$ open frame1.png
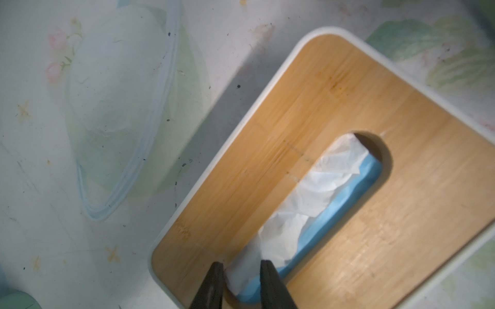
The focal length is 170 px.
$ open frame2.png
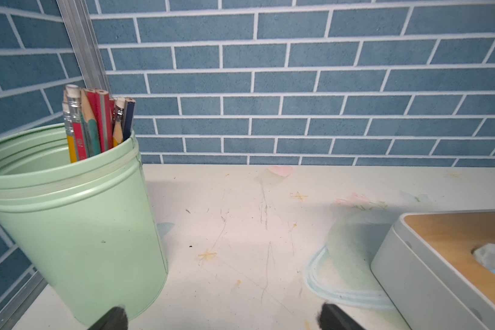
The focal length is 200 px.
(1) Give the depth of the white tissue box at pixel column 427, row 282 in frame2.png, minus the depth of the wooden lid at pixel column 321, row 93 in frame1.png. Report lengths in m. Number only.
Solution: 0.08
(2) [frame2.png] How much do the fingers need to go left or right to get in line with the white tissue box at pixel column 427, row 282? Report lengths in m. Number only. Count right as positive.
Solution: 0.17
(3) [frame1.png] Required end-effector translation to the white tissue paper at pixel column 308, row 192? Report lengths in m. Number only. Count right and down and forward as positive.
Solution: [0.04, -0.03, 0.01]
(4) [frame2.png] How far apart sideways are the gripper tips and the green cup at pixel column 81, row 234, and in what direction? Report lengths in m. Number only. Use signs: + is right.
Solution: -0.10
